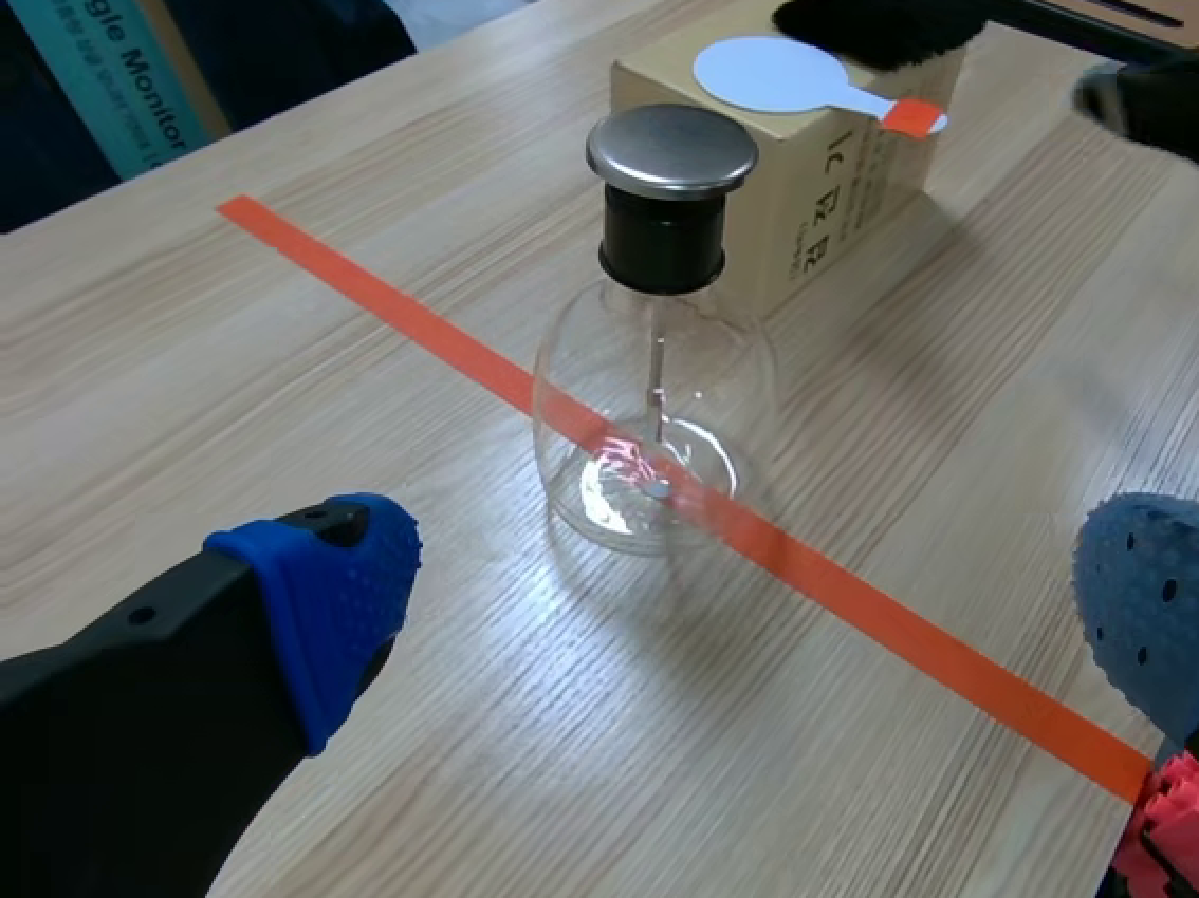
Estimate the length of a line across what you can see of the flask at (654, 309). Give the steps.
Physical size ≈ 16.0 cm
Endpoints: (654, 106), (654, 552)
Size in the image = 552 - 106 = 446 px
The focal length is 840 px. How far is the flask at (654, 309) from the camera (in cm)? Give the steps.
Depth = focal length * physical size / size in the image = 840 * 16.0 / 446 = 30.1 cm
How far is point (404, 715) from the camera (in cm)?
28.8
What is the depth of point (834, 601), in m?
0.32
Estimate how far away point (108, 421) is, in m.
0.36
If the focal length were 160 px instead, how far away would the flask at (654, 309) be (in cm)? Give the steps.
Depth = focal length * physical size / size in the image = 160 * 16.0 / 446 = 5.7 cm
